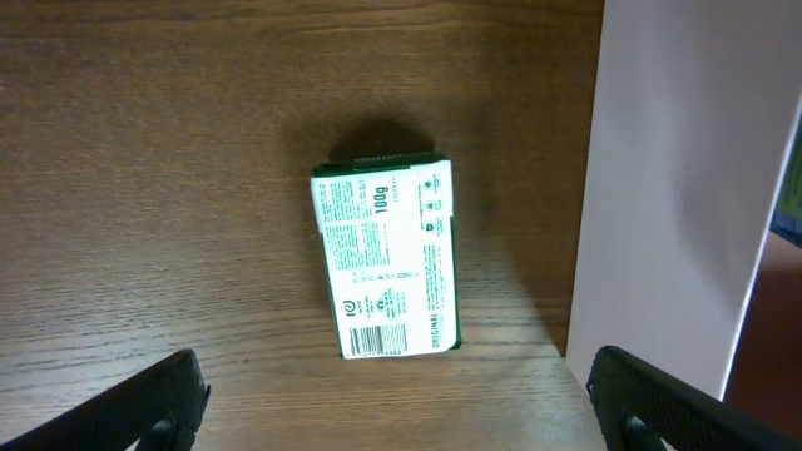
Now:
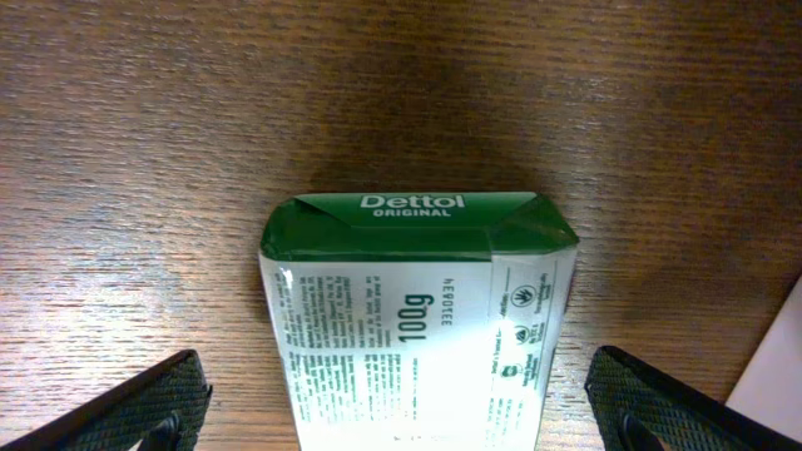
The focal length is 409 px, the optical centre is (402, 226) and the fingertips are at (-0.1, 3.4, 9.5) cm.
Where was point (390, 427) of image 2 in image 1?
[377, 270]
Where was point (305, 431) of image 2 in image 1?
[335, 276]
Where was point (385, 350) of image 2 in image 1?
[370, 220]
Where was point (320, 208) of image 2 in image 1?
[334, 162]
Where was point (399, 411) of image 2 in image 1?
[380, 258]
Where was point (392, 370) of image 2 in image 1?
[374, 232]
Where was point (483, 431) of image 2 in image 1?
[423, 268]
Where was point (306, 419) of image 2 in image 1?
[335, 267]
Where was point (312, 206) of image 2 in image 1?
[330, 163]
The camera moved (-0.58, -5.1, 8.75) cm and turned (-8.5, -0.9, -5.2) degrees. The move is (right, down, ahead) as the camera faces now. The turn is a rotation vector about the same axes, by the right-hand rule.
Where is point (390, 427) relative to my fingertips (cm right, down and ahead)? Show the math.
In image 1: (377, 270)
Lens distortion: small
Corrected for the turn = (377, 270) rotated by (8.5, 0.9, 5.2) degrees = (382, 207)
Shift in y = 207 − 427 = -220 px
Pixels from centre = 207 − 226 = -19 px
Depth = (focal length × move down − pixels from centre × move ahead) ÷ shift = (409 × (-5.1) − (-19) × 8.75) ÷ (-220) = (-2085.9 − (-166.25)) ÷ (-220) = -1919.65 ÷ (-220) = 8.7 cm
Right of the camera = (x − centre x) × depth ÷ focal length = (390 − 402) × 8.7 ÷ 409 = -0.3 cm
Down from the camera = (y − centre y) × depth ÷ focal length = (427 − 226) × 8.7 ÷ 409 = 4.3 cm
Offset = (right, down, depth) − fingertips = (-0.3, 4.3, 8.7) − (-0.1, 3.4, 9.5) = (-0.2, 0.9, -0.8) cm
Between the fingers? yes
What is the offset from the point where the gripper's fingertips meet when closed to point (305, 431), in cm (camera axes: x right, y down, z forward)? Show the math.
In image 1: (335, 276)
Lens distortion: small
Corrected for the turn = (335, 276) rotated by (8.5, 0.9, 5.2) degrees = (340, 209)
Shift in y = 209 − 431 = -222 px
Pixels from centre = 209 − 226 = -17 px
Depth = (focal length × move down − pixels from centre × move ahead) ÷ shift = (409 × (-5.1) − (-17) × 8.75) ÷ (-222) = (-2085.9 − (-148.75)) ÷ (-222) = -1937.15 ÷ (-222) = 8.7 cm
Right of the camera = (x − centre x) × depth ÷ focal length = (305 − 402) × 8.7 ÷ 409 = -2.1 cm
Down from the camera = (y − centre y) × depth ÷ focal length = (431 − 226) × 8.7 ÷ 409 = 4.4 cm
Offset = (right, down, depth) − fingertips = (-2.1, 4.4, 8.7) − (-0.1, 3.4, 9.5) = (-2.0, 1.0, -0.8) cm
Between the fingers? yes
